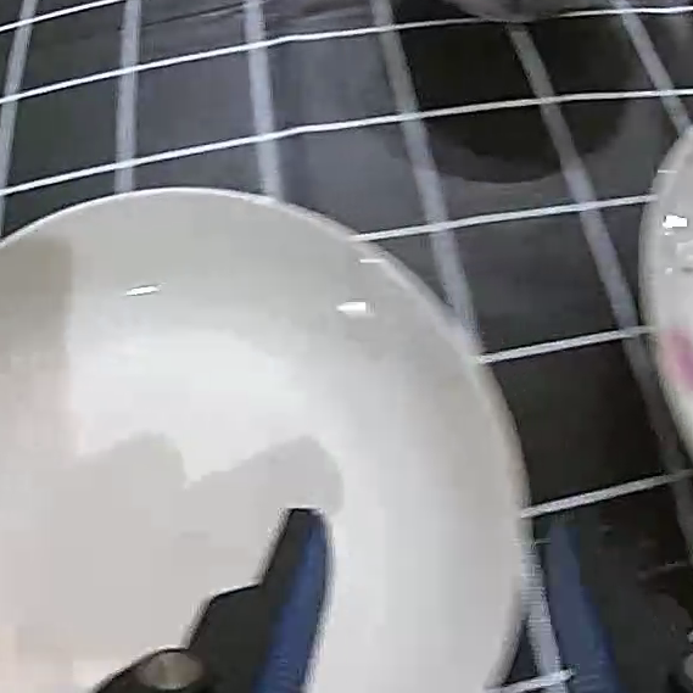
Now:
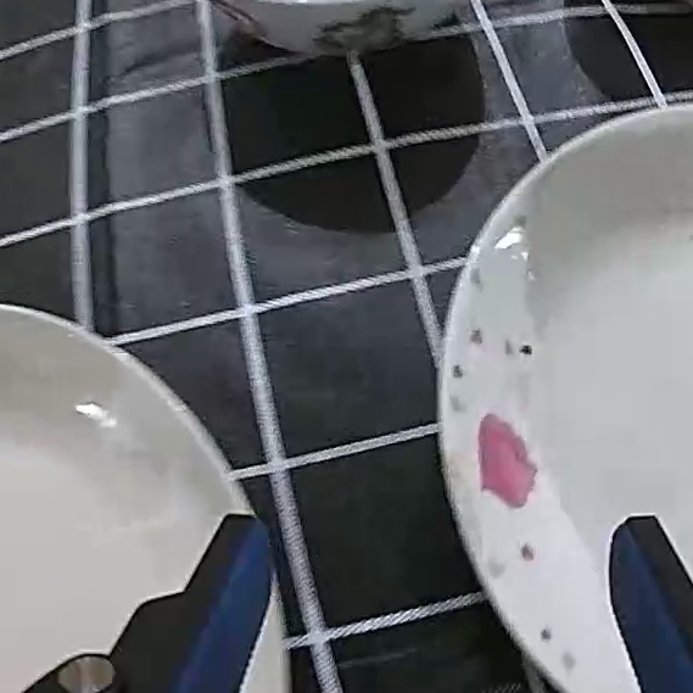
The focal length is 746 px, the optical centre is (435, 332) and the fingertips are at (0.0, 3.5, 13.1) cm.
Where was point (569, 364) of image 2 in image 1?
out of view
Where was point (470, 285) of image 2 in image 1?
[664, 206]
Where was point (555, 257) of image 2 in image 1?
out of view
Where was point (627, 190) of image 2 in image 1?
out of view
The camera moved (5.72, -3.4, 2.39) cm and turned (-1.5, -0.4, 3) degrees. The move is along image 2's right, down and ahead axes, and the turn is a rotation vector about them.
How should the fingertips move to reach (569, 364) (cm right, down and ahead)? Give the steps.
In image 1: out of view, so can't triangulate
Estimated depth ≈ 20.4 cm
Right of the camera = (x - centre x) * depth / focal length = (569 - 435) * 20.4 / 746 = 3.7 cm
Down from the camera = (y - centre y) * depth / focal length = (364 - 332) * 20.4 / 746 = 0.9 cm
From the fingertips = (right, down, depth) - fingertips = (3.7, 0.9, 20.4) - (0.0, 3.5, 13.1) = (3.7, -2.6, 7.3) cm
Between the fingers? no
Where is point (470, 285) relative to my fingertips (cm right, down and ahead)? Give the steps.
In image 1: (664, 206)
Lens distortion: small
With the camera's turn undone = (664, 206) rotated by (1.5, 0.4, -3) degrees = (663, 173)
Parallax in x = 663 - 470 = 193 px
Pixels from centre = 663 - 435 = 228 px
Depth = (focal length * move right - pixels from centre * move ahead) / parallax = (746 * 5.72 - 228 * 2.39) / 193 = (4267.12 - 544.92) / 193 = 3722.2 / 193 = 19.3 cm
Right of the camera = (x - centre x) * depth / focal length = (470 - 435) * 19.3 / 746 = 0.9 cm
Down from the camera = (y - centre y) * depth / focal length = (285 - 332) * 19.3 / 746 = -1.2 cm
From the fingertips = (right, down, depth) - fingertips = (0.9, -1.2, 19.3) - (0.0, 3.5, 13.1) = (0.9, -4.7, 6.2) cm
Between the fingers? no
